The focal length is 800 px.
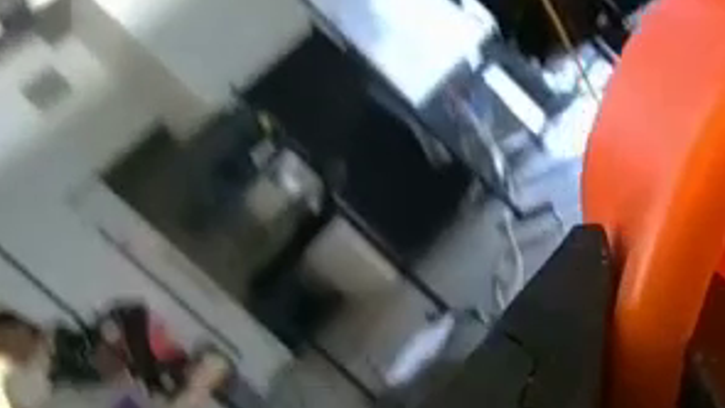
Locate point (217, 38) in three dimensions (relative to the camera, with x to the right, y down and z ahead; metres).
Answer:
(-0.680, -0.802, 3.952)

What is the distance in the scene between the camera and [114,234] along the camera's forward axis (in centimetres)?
374.9

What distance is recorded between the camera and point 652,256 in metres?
0.078

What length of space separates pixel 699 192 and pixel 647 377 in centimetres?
1.9

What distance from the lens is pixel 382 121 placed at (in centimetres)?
398.5

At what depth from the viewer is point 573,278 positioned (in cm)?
8.5

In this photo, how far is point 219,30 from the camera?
3953 millimetres

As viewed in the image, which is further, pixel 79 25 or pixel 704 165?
pixel 79 25

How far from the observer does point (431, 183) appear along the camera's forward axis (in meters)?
3.984

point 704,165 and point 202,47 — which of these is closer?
point 704,165

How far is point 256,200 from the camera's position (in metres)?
3.513

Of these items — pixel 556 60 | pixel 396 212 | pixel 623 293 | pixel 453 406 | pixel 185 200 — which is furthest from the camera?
pixel 396 212

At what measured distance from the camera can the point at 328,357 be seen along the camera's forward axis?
12.376 ft

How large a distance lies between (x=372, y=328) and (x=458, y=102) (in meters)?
1.182

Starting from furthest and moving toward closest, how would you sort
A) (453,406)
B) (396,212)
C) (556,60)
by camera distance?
(396,212)
(556,60)
(453,406)

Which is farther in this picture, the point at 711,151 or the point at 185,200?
the point at 185,200

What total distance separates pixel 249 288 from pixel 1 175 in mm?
1216

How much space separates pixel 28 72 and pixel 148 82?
0.507 metres

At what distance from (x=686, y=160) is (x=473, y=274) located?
152.30 inches

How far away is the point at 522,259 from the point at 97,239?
1.895m

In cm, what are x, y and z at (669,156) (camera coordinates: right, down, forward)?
(3.4, -0.5, 8.5)

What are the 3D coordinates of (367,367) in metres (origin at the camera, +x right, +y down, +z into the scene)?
(0.040, 0.740, 3.766)

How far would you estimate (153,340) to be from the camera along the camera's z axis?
3383 mm
